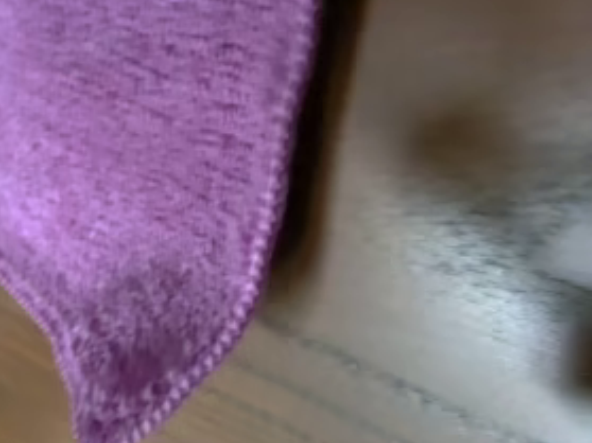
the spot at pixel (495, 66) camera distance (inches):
3.9
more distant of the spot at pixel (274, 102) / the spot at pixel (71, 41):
spot at pixel (71, 41)
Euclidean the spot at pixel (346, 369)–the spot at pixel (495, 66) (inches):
2.4
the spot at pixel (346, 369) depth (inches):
5.2
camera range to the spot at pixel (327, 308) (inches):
5.1
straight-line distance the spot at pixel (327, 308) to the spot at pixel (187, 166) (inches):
1.6
